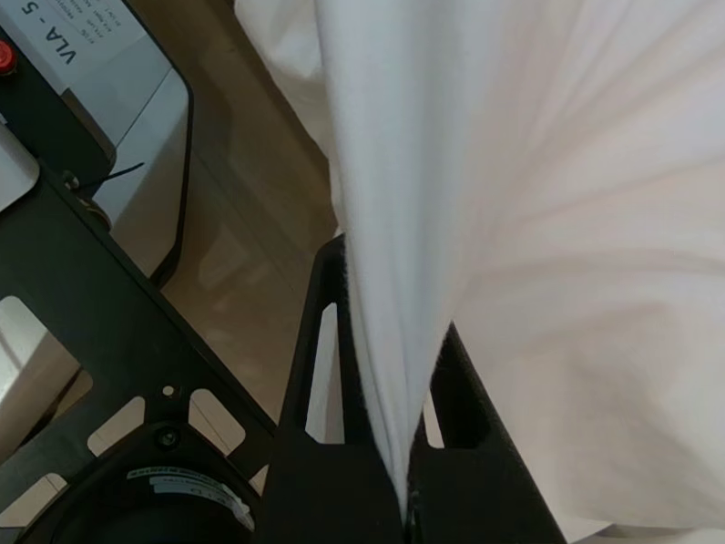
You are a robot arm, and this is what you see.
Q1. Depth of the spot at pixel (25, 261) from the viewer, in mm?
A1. 249

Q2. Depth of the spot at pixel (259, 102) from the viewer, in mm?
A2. 829

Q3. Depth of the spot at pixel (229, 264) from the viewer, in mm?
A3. 821

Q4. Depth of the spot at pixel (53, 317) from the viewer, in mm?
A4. 251

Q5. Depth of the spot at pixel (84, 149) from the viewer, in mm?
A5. 565

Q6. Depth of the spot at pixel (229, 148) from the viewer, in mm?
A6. 821

